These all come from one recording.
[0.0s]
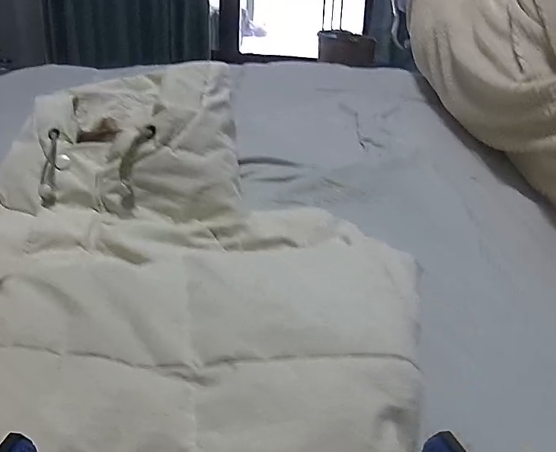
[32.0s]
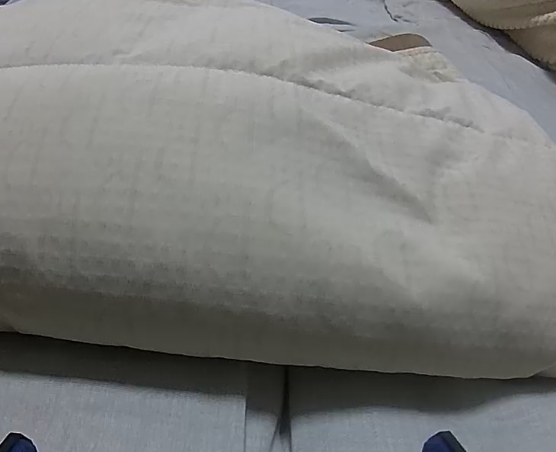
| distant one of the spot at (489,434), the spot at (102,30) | spot at (102,30) |
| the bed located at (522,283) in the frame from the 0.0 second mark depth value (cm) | 44 |
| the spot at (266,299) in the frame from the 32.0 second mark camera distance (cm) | 15 |
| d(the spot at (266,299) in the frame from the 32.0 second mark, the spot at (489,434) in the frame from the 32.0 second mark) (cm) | 10 |
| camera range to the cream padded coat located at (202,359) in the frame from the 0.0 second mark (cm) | 24 |
